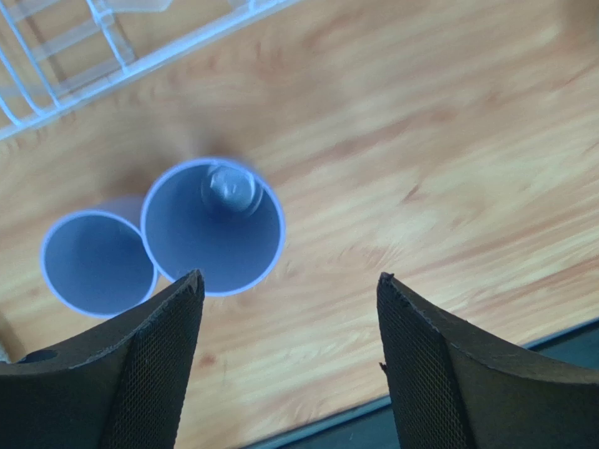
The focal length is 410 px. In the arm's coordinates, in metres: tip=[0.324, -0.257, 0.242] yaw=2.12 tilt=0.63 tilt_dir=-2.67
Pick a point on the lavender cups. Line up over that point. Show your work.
Lavender cups: pixel (211, 225)
Spot straight below the gripper: (281, 219)
Gap right in the image: about -0.058 m
Gap up in the image: about -0.030 m
Image right, in the arm's axes = (cos(yaw), sin(yaw)) = (cos(2.12), sin(2.12)) = (-0.522, 0.853)
Image up, in the arm's axes = (-sin(yaw), cos(yaw)) = (-0.853, -0.522)
Move = gap right * image right + gap up * image up = -0.058 * (-0.522, 0.853) + (-0.030) * (-0.853, -0.522) = (0.056, -0.034) m
New position = tip + move = (0.324, -0.257) + (0.056, -0.034) = (0.380, -0.291) m
Distance to move = sqrt(0.056^2 + (-0.034)^2) = 0.066 m
Lined up before moving (within 0.02 m)? 0.066 >= 0.02, so no
